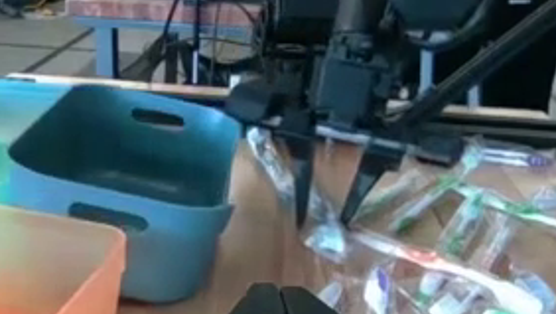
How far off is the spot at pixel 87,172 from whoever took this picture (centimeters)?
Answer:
54 centimeters.
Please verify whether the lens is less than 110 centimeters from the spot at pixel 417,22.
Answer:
Yes.
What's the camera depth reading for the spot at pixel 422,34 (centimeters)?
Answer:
45 centimeters.
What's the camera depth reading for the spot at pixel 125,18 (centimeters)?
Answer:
177 centimeters.
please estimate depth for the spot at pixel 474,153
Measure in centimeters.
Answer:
72 centimeters.
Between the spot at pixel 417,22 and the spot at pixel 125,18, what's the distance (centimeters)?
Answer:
145 centimeters.
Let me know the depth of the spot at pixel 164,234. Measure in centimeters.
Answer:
38 centimeters.
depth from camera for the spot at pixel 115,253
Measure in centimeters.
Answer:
35 centimeters.
